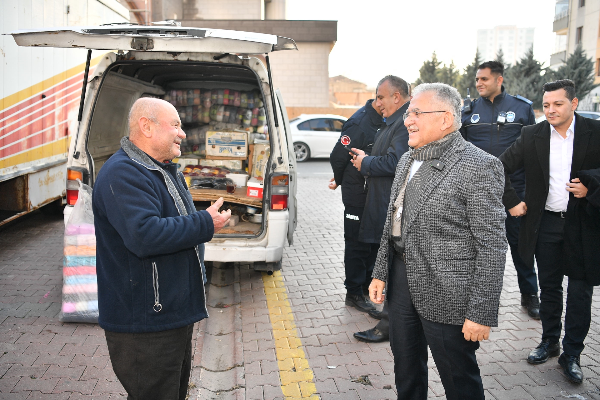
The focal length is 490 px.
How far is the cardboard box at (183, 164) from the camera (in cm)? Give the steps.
Edge pixels: (177, 169), (198, 159)
Physical size ≈ 29.5 cm
Size in pixels = sqrt((198 - 177)^2 + (169 - 159)^2) = 23 px
Depth = focal length * physical size / size in pixels = 490 * 29.5 / 23 = 628.5 cm
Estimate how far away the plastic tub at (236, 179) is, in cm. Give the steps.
Edge pixels: (225, 175), (248, 177)
Physical size ≈ 27.4 cm
Size in pixels = sqrt((248 - 225)^2 + (177 - 175)^2) = 23 px
Depth = focal length * physical size / size in pixels = 490 * 27.4 / 23 = 583.7 cm
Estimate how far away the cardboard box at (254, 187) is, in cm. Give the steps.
Edge pixels: (254, 177), (254, 197)
Physical size ≈ 21.0 cm
Size in pixels = 197 - 177 = 20 px
Depth = focal length * physical size / size in pixels = 490 * 21.0 / 20 = 514.5 cm
